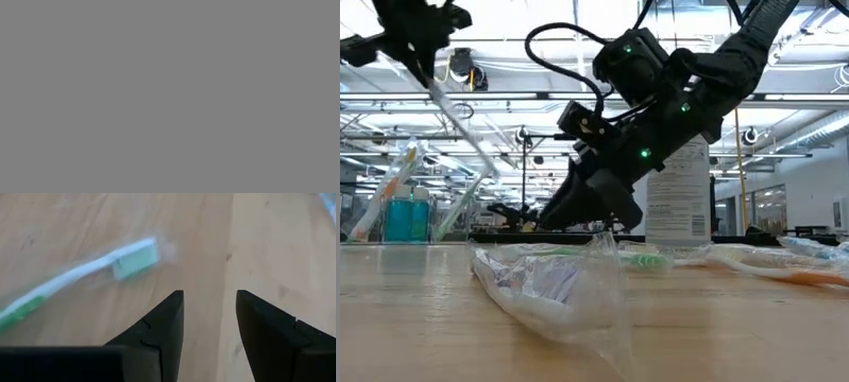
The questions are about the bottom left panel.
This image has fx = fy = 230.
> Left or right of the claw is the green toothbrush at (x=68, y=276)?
Looks like left.
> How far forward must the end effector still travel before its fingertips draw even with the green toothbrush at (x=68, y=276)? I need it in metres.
Approximately 0.013 metres.
